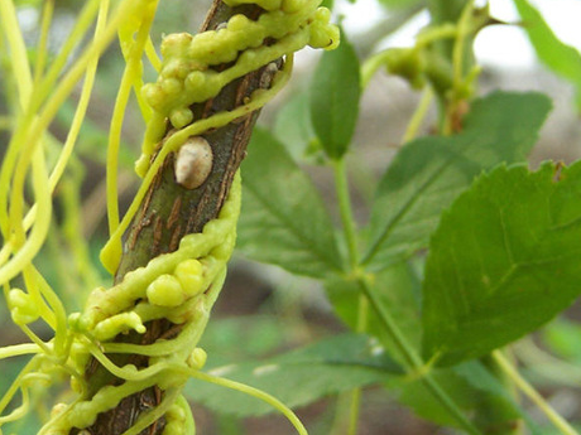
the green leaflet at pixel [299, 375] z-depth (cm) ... 24.2
